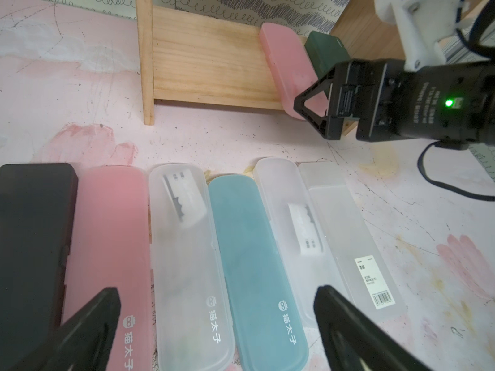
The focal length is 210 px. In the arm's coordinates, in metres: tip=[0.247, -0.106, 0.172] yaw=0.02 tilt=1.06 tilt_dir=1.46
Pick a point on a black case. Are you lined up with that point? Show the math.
Black case: pixel (7, 313)
Spot straight below the gripper: (186, 313)
Gap right in the picture ~ -0.150 m
Gap up in the picture ~ -0.002 m
Picture right, in the arm's axes = (cos(yaw), sin(yaw)) = (cos(0.02), sin(0.02)) = (1.000, 0.020)
Picture up, in the arm's axes = (-sin(yaw), cos(yaw)) = (-0.020, 1.000)
Move = gap right * picture right + gap up * picture up = -0.150 * (1.000, 0.020) + (-0.002) * (-0.020, 1.000) = (-0.150, -0.005) m
Target = tip + move = (0.247, -0.106) + (-0.150, -0.005) = (0.097, -0.111) m
Length of the move = sqrt((-0.150)**2 + (-0.005)**2) = 0.150 m
Lined up (within 0.02 m)? 0.150 >= 0.02, so no
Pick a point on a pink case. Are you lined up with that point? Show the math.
Pink case: pixel (108, 258)
Spot straight below the gripper: (186, 313)
Gap right in the picture ~ -0.083 m
Gap up in the picture ~ 0.045 m
Picture right, in the arm's axes = (cos(yaw), sin(yaw)) = (cos(0.02), sin(0.02)) = (1.000, 0.020)
Picture up, in the arm's axes = (-sin(yaw), cos(yaw)) = (-0.020, 1.000)
Move = gap right * picture right + gap up * picture up = -0.083 * (1.000, 0.020) + 0.045 * (-0.020, 1.000) = (-0.084, 0.043) m
Target = tip + move = (0.247, -0.106) + (-0.084, 0.043) = (0.163, -0.063) m
Length of the move = sqrt((-0.084)**2 + 0.043**2) = 0.094 m
Lined up (within 0.02 m)? 0.094 >= 0.02, so no
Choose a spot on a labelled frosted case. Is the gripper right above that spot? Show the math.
Labelled frosted case: pixel (193, 316)
Spot straight below the gripper: (186, 313)
Gap right in the picture ~ 0.008 m
Gap up in the picture ~ -0.002 m
Picture right, in the arm's axes = (cos(yaw), sin(yaw)) = (cos(0.02), sin(0.02)) = (1.000, 0.020)
Picture up, in the arm's axes = (-sin(yaw), cos(yaw)) = (-0.020, 1.000)
Move = gap right * picture right + gap up * picture up = 0.008 * (1.000, 0.020) + (-0.002) * (-0.020, 1.000) = (0.008, -0.002) m
Target = tip + move = (0.247, -0.106) + (0.008, -0.002) = (0.255, -0.108) m
Length of the move = sqrt(0.008**2 + (-0.002)**2) = 0.008 m
Lined up (within 0.02 m)? 0.008 < 0.02, so yes
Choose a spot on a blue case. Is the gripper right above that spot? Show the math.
Blue case: pixel (271, 342)
Spot straight below the gripper: (186, 313)
Gap right in the picture ~ 0.091 m
Gap up in the picture ~ -0.024 m
Picture right, in the arm's axes = (cos(yaw), sin(yaw)) = (cos(0.02), sin(0.02)) = (1.000, 0.020)
Picture up, in the arm's axes = (-sin(yaw), cos(yaw)) = (-0.020, 1.000)
Move = gap right * picture right + gap up * picture up = 0.091 * (1.000, 0.020) + (-0.024) * (-0.020, 1.000) = (0.091, -0.022) m
Target = tip + move = (0.247, -0.106) + (0.091, -0.022) = (0.338, -0.128) m
Length of the move = sqrt(0.091**2 + (-0.022)**2) = 0.094 m
Lined up (within 0.02 m)? 0.094 >= 0.02, so no
